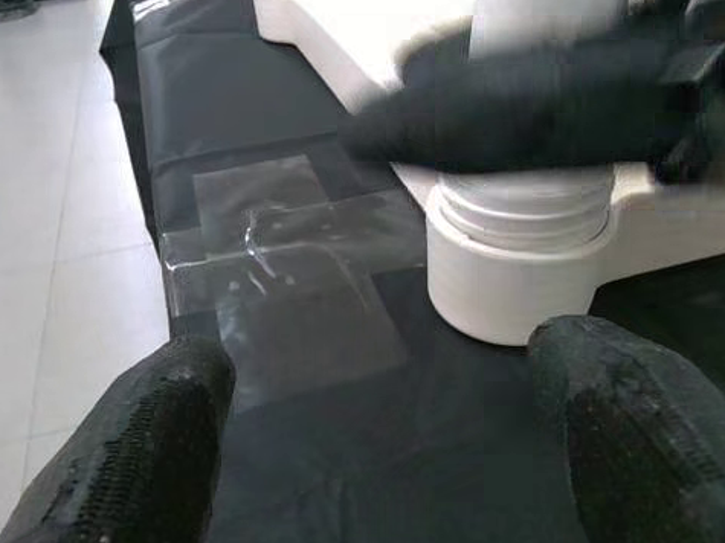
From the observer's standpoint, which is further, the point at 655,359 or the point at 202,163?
the point at 202,163

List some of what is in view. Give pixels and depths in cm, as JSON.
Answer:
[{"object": "round corner socket", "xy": [519, 246], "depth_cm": 19.4}]

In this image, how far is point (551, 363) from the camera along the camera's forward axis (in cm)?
9.4

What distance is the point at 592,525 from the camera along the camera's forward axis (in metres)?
0.077

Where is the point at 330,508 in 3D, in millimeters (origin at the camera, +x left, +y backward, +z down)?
(9, -171, 67)

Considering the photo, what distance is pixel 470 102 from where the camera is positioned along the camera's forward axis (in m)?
0.137

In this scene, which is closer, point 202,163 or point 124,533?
point 124,533

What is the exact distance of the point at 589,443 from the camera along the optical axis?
0.261ft

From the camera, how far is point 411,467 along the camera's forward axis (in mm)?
179

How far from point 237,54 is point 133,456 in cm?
44.5

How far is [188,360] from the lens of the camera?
89 millimetres

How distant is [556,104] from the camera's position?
130 millimetres

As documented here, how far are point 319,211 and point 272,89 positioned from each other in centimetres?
15.7

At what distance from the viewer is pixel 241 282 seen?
0.825 feet

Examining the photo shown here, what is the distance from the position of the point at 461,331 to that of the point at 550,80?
0.112m

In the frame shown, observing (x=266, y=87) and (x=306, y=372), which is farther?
(x=266, y=87)

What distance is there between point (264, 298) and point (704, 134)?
0.533ft

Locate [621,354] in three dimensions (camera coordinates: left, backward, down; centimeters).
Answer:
(-3.3, -8.0, 1.1)
